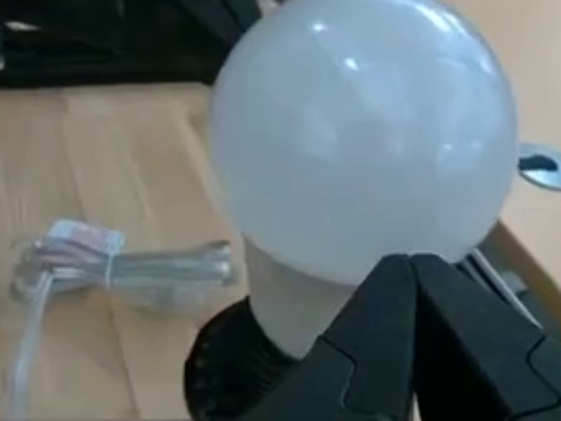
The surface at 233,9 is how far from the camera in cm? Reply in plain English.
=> Depth: 14.4 cm.
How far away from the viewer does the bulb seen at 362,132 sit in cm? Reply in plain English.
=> 12.2 cm, roughly.
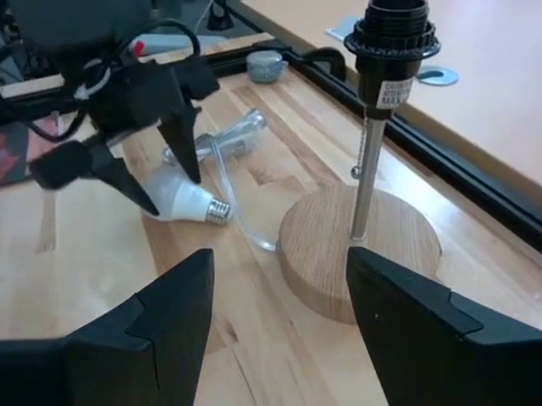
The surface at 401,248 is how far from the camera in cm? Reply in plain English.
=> Depth: 31.5 cm.
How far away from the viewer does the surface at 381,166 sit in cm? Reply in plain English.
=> 45.1 cm, roughly.
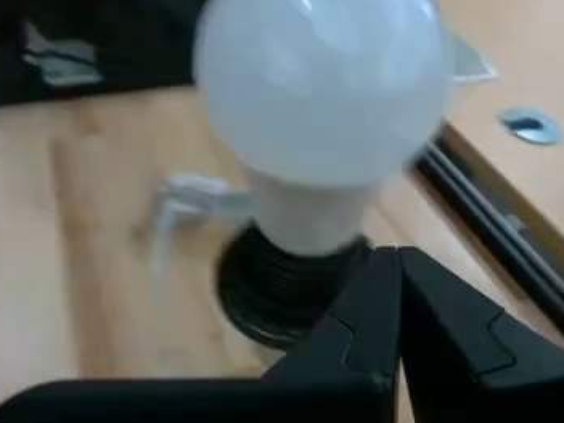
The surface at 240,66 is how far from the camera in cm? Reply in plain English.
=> Depth: 14.7 cm.
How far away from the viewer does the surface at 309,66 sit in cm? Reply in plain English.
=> 13.9 cm, roughly.
